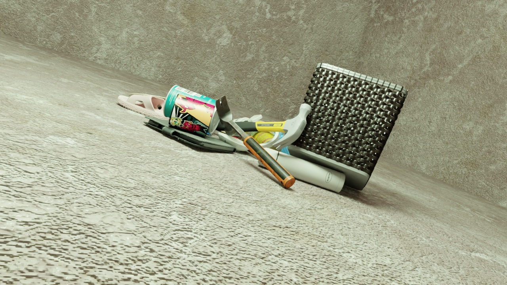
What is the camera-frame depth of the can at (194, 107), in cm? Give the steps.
Edge pixels: (165, 101), (219, 121)
Actual size across the line of sight ≈ 16.9 cm
Size in pixels = sqrt((219 - 165)^2 + (121 - 101)^2) = 58 px
Focal length ≈ 360 px
Distance = focal length * actual size / size in pixels = 360 * 16.9 / 58 = 104.9 cm
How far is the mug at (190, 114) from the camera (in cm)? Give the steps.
Edge pixels: (173, 107), (219, 121)
Actual size across the line of sight ≈ 12.5 cm
Size in pixels = sqrt((219 - 173)^2 + (121 - 107)^2) = 48 px
Distance = focal length * actual size / size in pixels = 360 * 12.5 / 48 = 93.8 cm
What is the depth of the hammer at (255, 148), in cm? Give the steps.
Edge pixels: (215, 101), (288, 188)
Actual size across the line of sight ≈ 27.7 cm
Size in pixels = sqrt((288 - 215)^2 + (188 - 101)^2) = 114 px
Distance = focal length * actual size / size in pixels = 360 * 27.7 / 114 = 87.5 cm
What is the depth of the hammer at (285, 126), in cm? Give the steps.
Edge pixels: (241, 128), (311, 108)
Actual size across the line of sight ≈ 20.3 cm
Size in pixels = sqrt((311 - 241)^2 + (128 - 108)^2) = 73 px
Distance = focal length * actual size / size in pixels = 360 * 20.3 / 73 = 100.1 cm
